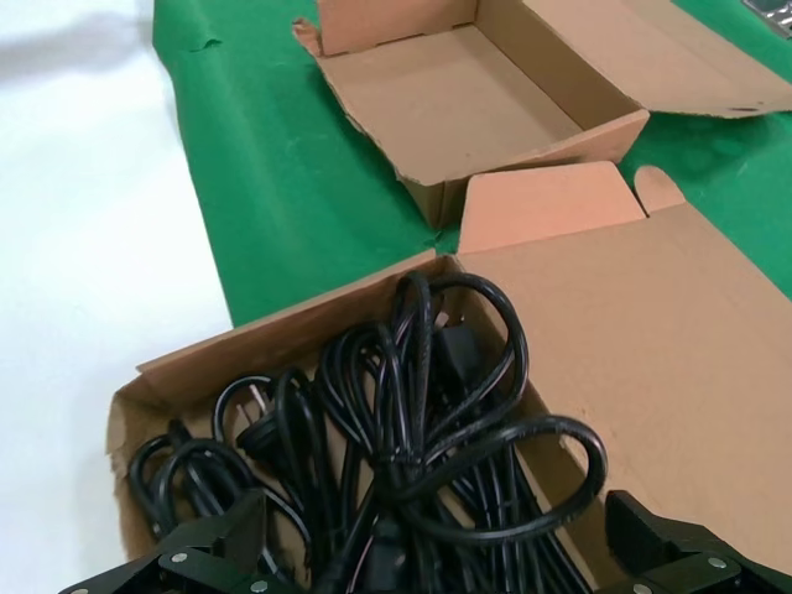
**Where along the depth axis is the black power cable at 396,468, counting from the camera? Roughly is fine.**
Maybe 0.21 metres.

